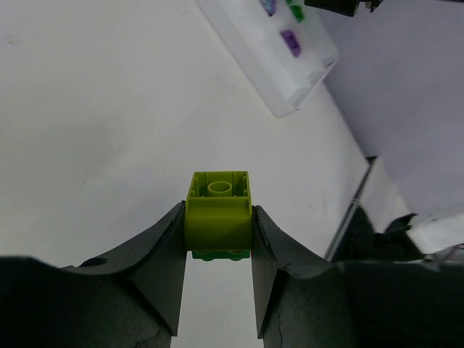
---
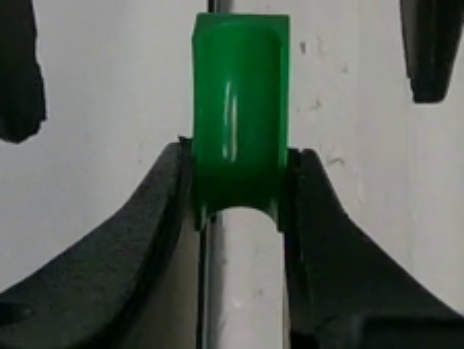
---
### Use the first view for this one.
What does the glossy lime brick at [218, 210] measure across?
3.0cm

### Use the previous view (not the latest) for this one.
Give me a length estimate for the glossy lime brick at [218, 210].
4.9cm

